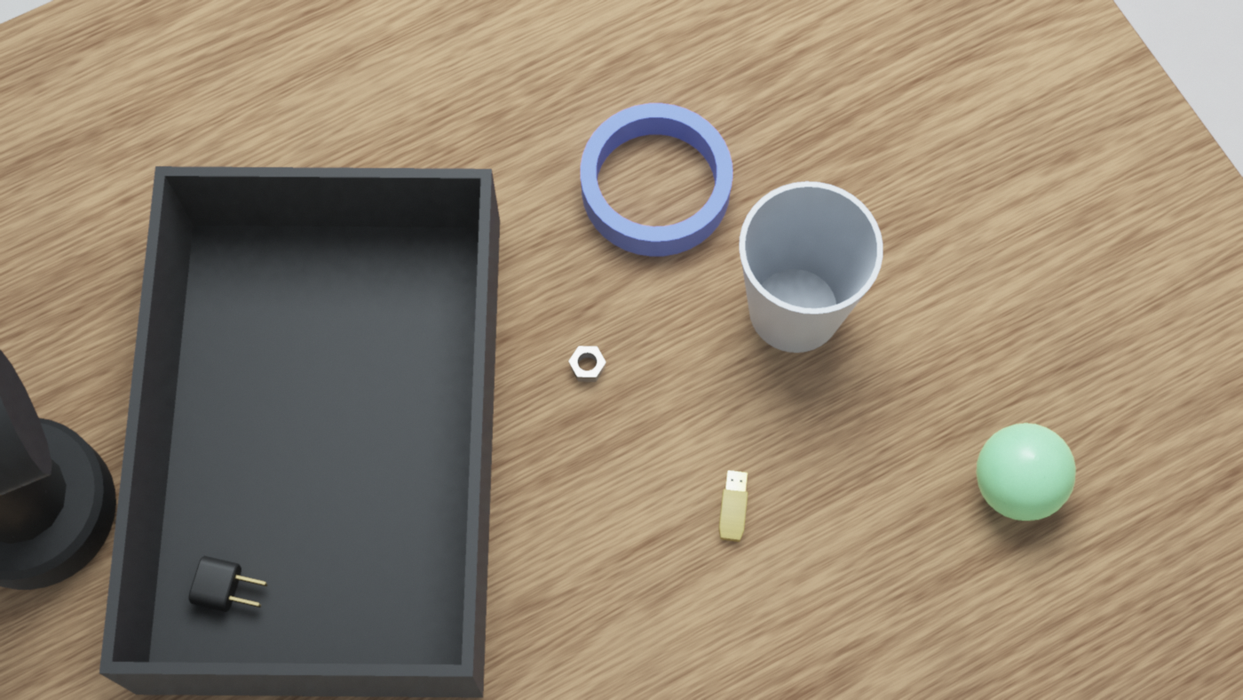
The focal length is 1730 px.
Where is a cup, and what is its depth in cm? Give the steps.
Position in the image: (807, 262)
Edge pixels: (801, 182), (825, 341)
Apparent size = sqrt((825 - 801)**2 + (341 - 182)**2) = 161 px
Real size ~ 9.7 cm
Depth = focal length * real size / apparent size = 1730 * 9.7 / 161 = 104.2 cm
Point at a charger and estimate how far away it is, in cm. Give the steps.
Position in the image: (218, 584)
Edge pixels: (223, 610), (234, 563)
Apparent size = sqrt((234 - 223)**2 + (610 - 563)**2) = 48 px
Real size ~ 2.7 cm
Depth = focal length * real size / apparent size = 1730 * 2.7 / 48 = 97.3 cm
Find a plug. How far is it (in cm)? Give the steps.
Position in the image: (733, 506)
Edge pixels: (730, 540), (737, 471)
Apparent size = sqrt((737 - 730)**2 + (540 - 471)**2) = 69 px
Real size ~ 4.2 cm
Depth = focal length * real size / apparent size = 1730 * 4.2 / 69 = 105.3 cm
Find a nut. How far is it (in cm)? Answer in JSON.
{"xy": [587, 353], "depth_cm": 105.7}
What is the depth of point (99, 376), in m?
1.060
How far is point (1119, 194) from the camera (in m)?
1.101
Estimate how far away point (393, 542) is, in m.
1.021
